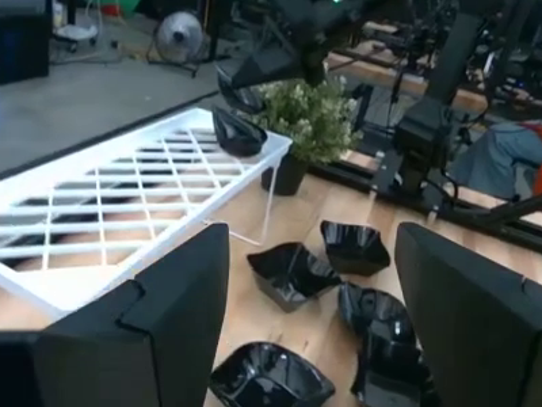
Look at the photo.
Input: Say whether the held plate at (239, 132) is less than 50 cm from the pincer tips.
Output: Yes
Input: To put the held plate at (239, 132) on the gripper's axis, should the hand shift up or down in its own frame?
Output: Down
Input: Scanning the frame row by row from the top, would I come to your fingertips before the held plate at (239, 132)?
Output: No
